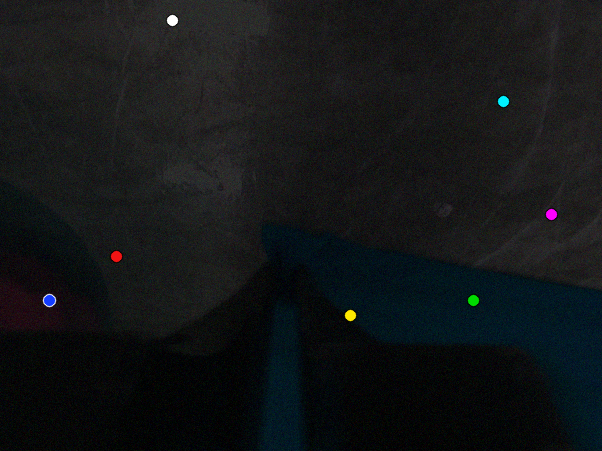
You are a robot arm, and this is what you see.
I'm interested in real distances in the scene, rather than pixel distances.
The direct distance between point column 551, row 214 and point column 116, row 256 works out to 6.8 inches.
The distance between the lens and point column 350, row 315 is 6.4 inches.
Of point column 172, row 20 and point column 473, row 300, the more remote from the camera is point column 473, row 300.
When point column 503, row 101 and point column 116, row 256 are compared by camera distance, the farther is point column 116, row 256.
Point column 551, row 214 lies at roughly 5.4 inches from the camera.
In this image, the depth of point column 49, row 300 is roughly 5.3 inches.
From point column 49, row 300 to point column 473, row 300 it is 6.6 inches.
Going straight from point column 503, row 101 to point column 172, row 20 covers 4.3 inches.
